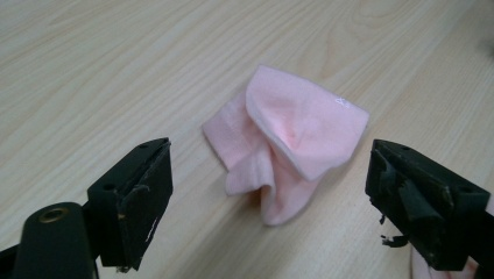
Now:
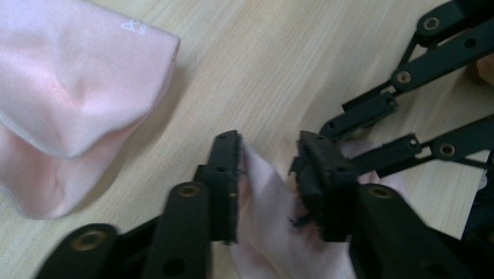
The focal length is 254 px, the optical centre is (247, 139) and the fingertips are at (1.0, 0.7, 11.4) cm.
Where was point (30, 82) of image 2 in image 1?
[271, 127]
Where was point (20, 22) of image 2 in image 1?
[283, 92]
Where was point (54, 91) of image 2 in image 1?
[282, 135]
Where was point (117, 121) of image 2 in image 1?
[334, 162]
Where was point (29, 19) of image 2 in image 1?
[288, 90]
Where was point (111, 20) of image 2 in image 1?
[329, 96]
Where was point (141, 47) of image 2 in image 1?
[346, 115]
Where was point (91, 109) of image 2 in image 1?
[307, 152]
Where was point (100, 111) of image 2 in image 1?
[312, 153]
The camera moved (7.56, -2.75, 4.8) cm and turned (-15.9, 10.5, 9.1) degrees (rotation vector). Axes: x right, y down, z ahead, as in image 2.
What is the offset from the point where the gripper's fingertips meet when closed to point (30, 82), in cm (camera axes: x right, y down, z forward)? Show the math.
In image 1: (271, 127)
Lens distortion: small
With the camera's turn undone = (271, 127) rotated by (15.9, -10.5, -9.1) degrees = (216, 53)
Disparity in x = 216 - 30 = 186 px
Pixels from centre = 216 - 247 = -31 px
Depth = (focal length · move right - pixels from centre · move ahead) / disparity = (254 · 7.56 - (-31) · 4.8) / 186 = (1920.24 - (-148.8)) / 186 = 2069.04 / 186 = 11.1 cm
Right of the camera = (x - centre x) · depth / focal length = (30 - 247) · 11.1 / 254 = -9.5 cm
Down from the camera = (y - centre y) · depth / focal length = (82 - 139) · 11.1 / 254 = -2.5 cm
From the fingertips = (right, down, depth) - fingertips = (-9.5, -2.5, 11.1) - (1.0, 0.7, 11.4) = (-10.5, -3.2, -0.3) cm
Between the fingers? no
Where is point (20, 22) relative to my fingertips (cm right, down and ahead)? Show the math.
In image 1: (283, 92)
Lens distortion: small
With the camera's turn undone = (283, 92) rotated by (15.9, -10.5, -9.1) degrees = (223, 12)
Disparity in x = 223 - 20 = 203 px
Pixels from centre = 223 - 247 = -24 px
Depth = (focal length · move right - pixels from centre · move ahead) / disparity = (254 · 7.56 - (-24) · 4.8) / 203 = (1920.24 - (-115.2)) / 203 = 2035.44 / 203 = 10.0 cm
Right of the camera = (x - centre x) · depth / focal length = (20 - 247) · 10.0 / 254 = -8.9 cm
Down from the camera = (y - centre y) · depth / focal length = (22 - 139) · 10.0 / 254 = -4.6 cm
From the fingertips = (right, down, depth) - fingertips = (-8.9, -4.6, 10.0) - (1.0, 0.7, 11.4) = (-9.9, -5.3, -1.4) cm
Between the fingers? no
